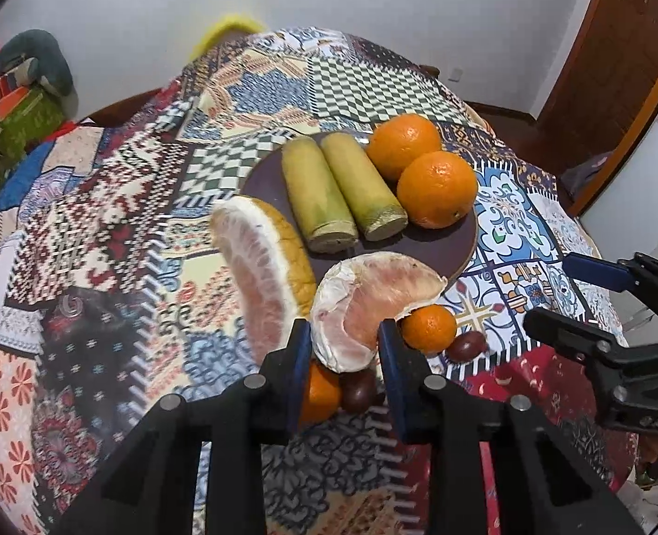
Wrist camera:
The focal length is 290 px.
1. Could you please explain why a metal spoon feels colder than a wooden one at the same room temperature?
Metal conducts heat away from your hand faster than wood does.
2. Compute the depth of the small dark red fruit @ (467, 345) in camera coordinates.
Approximately 15.7 centimetres
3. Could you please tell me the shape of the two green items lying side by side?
Cylindrical
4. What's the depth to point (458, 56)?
Approximately 118.8 centimetres
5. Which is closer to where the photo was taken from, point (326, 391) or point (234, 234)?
Point (326, 391)
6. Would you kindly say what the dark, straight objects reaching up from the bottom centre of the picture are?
Black gripper jaws
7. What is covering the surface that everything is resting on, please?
A colourful patchwork-patterned cloth covers it.
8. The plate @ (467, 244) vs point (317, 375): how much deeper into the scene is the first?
Approximately 6.7 centimetres
